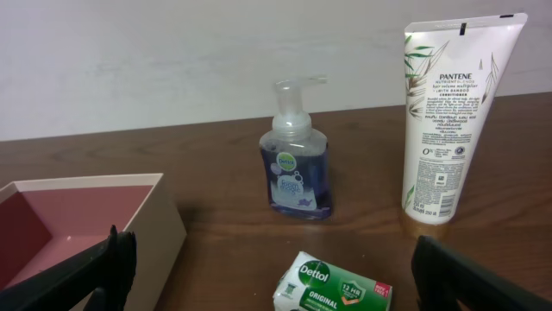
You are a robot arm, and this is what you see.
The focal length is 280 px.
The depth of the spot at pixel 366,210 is 34.1 centimeters.
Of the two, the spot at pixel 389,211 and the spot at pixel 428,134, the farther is the spot at pixel 389,211.
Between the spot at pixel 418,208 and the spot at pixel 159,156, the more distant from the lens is the spot at pixel 159,156.
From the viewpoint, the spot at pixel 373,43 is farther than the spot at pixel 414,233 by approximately 23.0 centimeters.
